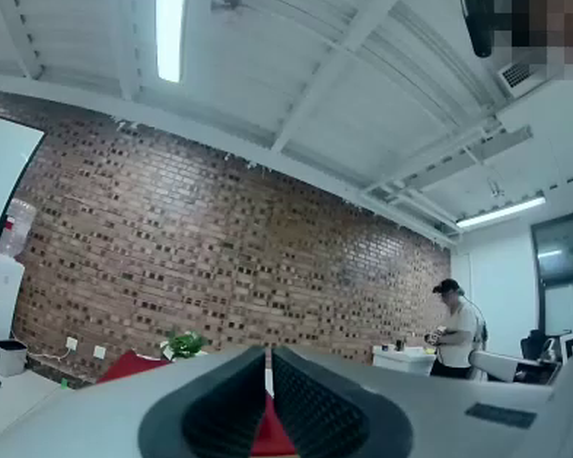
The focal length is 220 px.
- measured depth of the surface at 178,340: 3.1 ft
- measured depth of the surface at 432,280: 13.5 ft
- measured depth of the surface at 371,220: 12.0 ft
- measured depth of the surface at 292,113: 8.5 ft
- measured depth of the surface at 296,164: 10.7 ft
- measured depth of the surface at 392,242: 12.4 ft
